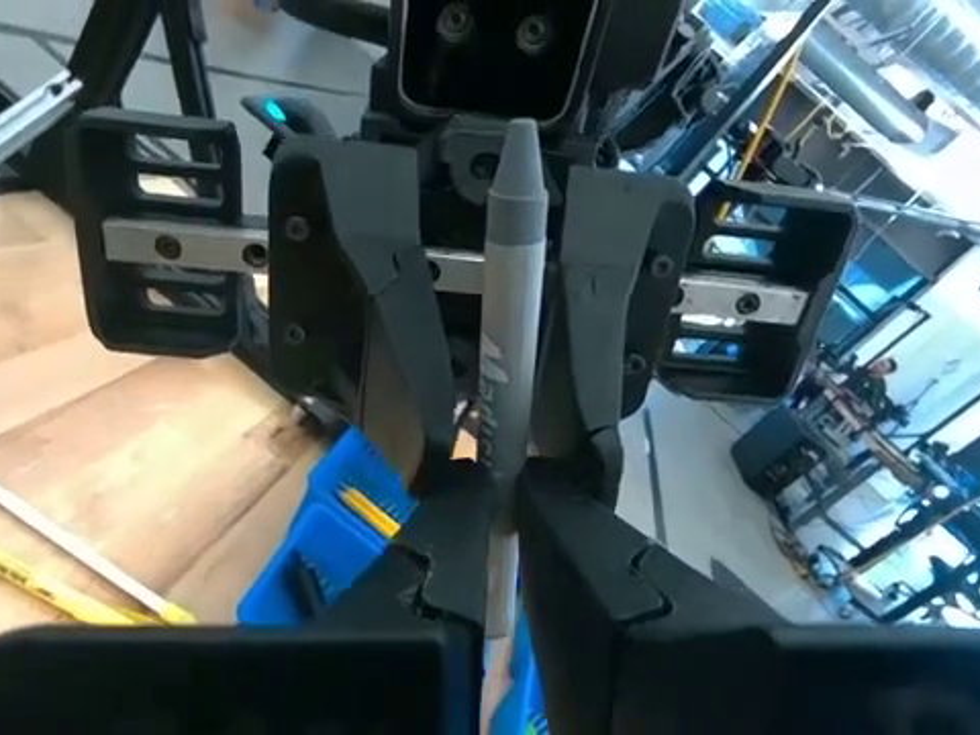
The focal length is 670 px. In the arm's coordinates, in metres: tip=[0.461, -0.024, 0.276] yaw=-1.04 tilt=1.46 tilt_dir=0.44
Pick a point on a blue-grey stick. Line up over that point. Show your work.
Blue-grey stick: pixel (519, 197)
Going straight down, the gripper lands at: (507, 483)
Gap right in the image ≈ -0.029 m
Gap up in the image ≈ 0.000 m
Image right, in the arm's axes = (cos(yaw), sin(yaw)) = (cos(-1.04), sin(-1.04)) = (0.506, -0.862)
Image up, in the arm's axes = (-sin(yaw), cos(yaw)) = (0.862, 0.506)
Move = gap right · image right + gap up · image up = -0.029 · (0.506, -0.862) + 0.000 · (0.862, 0.506) = (-0.015, 0.025) m
Target = tip + move = (0.461, -0.024) + (-0.015, 0.025) = (0.446, 0.001) m
Distance to move = √((-0.015)² + 0.025²) = 0.029 m
Lined up to begin with (within 0.02 m)? 0.029 ≥ 0.02, so no
